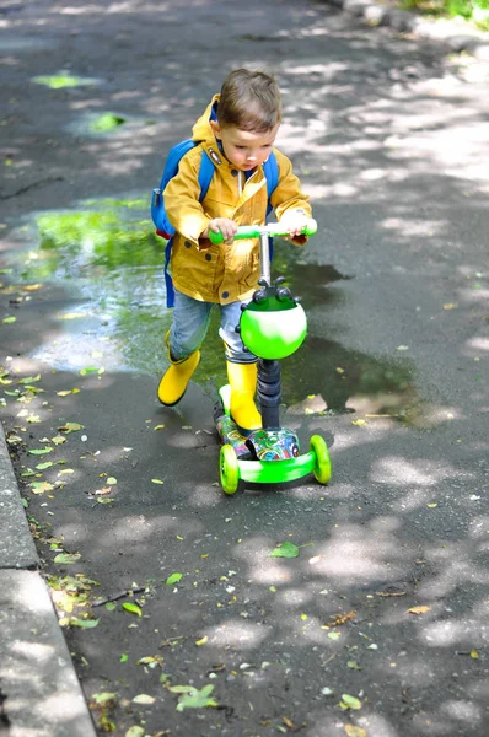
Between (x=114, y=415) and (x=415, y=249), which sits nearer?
(x=114, y=415)

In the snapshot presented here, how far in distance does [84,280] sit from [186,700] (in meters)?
3.78

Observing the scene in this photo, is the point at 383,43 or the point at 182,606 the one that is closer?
the point at 182,606

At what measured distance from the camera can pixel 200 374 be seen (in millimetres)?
5188

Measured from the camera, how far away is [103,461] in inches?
175

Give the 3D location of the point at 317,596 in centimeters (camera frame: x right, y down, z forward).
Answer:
(26, 80, 352)

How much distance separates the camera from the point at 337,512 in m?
4.02

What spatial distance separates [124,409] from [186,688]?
6.60 feet

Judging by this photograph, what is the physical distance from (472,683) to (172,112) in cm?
786

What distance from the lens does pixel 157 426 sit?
472 cm

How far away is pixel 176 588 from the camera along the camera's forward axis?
3.56 m

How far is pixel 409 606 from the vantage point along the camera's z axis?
11.3 feet

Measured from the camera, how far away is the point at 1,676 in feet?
9.76

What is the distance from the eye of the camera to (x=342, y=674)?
3127 mm

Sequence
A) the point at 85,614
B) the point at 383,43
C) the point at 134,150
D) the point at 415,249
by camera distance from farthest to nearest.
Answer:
the point at 383,43 > the point at 134,150 > the point at 415,249 > the point at 85,614

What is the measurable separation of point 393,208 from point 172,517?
4001 mm

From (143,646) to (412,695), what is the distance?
868mm

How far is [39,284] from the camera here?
6.32m

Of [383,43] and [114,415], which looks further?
[383,43]

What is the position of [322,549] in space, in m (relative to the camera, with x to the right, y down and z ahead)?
(0.29, 0.68, 3.78)

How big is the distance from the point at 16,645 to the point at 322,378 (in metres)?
2.41

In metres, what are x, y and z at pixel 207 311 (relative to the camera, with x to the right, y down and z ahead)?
(-0.17, -0.25, 4.46)

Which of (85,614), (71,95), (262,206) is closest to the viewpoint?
(85,614)
